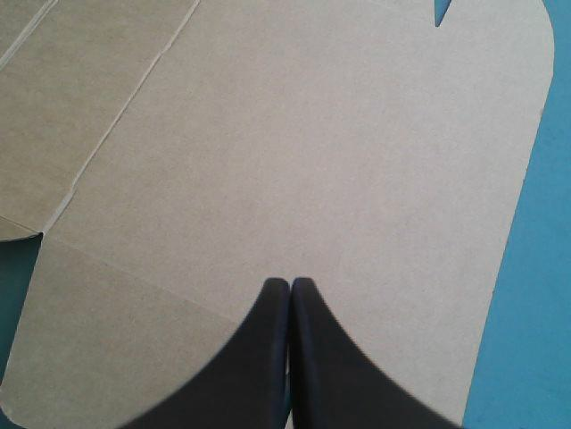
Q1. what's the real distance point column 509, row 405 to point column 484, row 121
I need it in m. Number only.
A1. 0.196

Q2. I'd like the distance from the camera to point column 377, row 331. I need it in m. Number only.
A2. 0.282

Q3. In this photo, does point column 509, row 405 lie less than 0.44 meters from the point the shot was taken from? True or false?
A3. true

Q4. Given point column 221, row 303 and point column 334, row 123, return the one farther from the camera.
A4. point column 334, row 123

